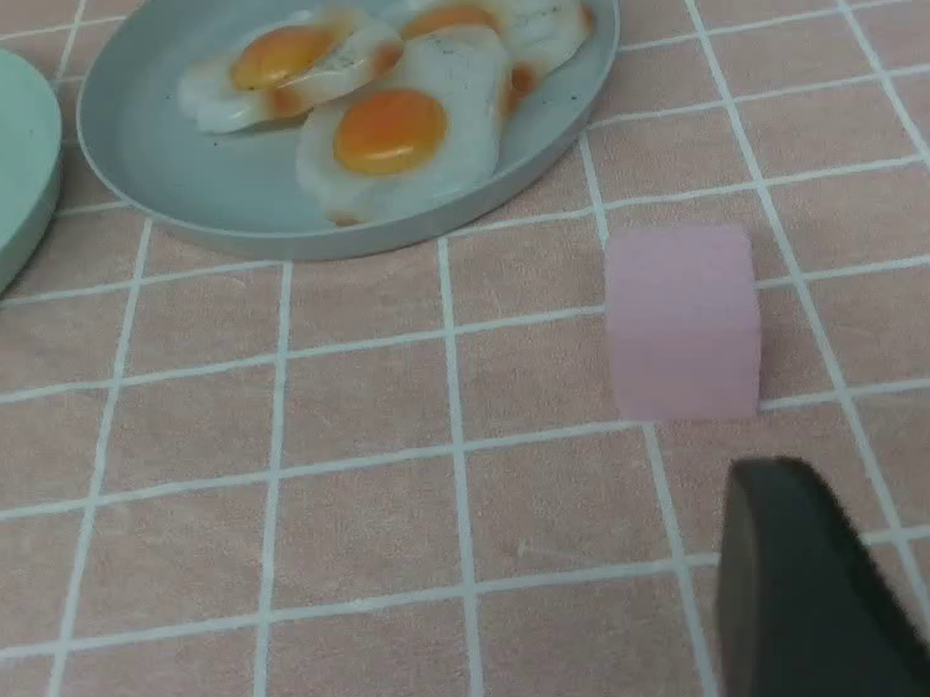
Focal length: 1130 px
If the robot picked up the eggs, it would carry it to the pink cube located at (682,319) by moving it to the right in the frame.
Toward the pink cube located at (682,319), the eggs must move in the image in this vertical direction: down.
